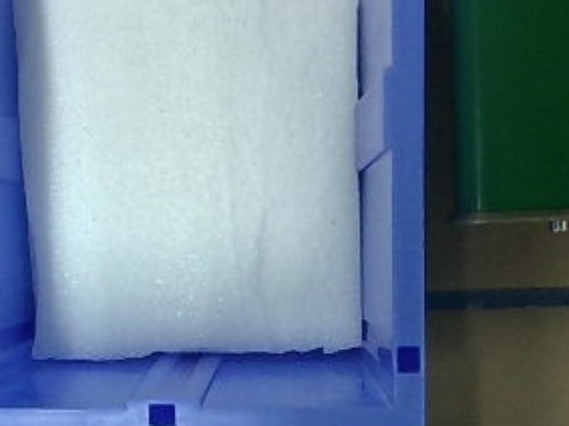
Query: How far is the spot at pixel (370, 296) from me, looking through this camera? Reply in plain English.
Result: The range from the camera to the spot at pixel (370, 296) is 42.7 cm.
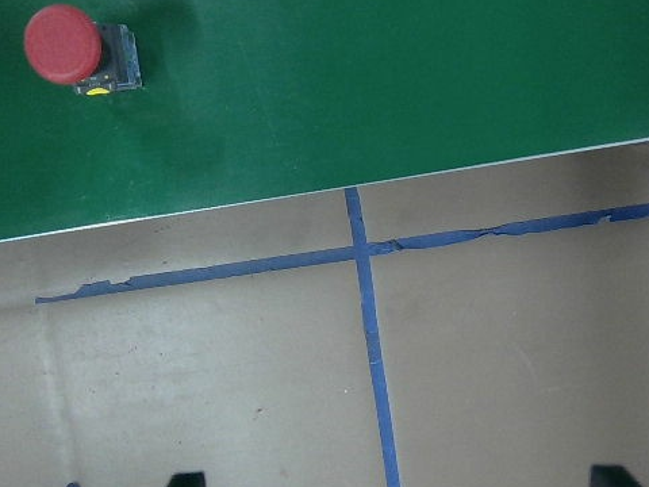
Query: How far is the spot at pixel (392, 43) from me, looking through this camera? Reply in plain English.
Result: The range from the camera to the spot at pixel (392, 43) is 37.6 cm.
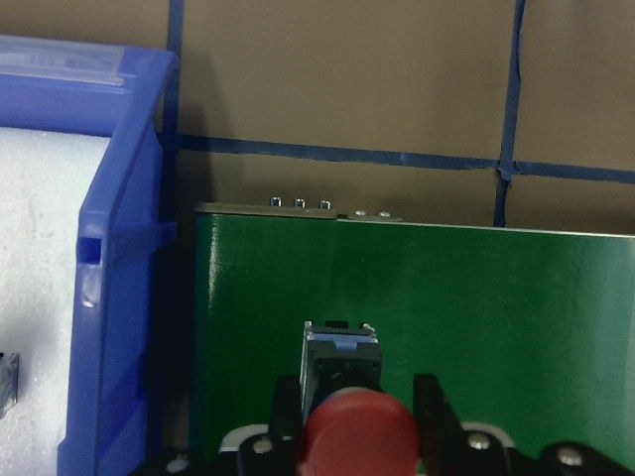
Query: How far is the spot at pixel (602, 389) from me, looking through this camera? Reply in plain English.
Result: The range from the camera to the spot at pixel (602, 389) is 28.4 cm.
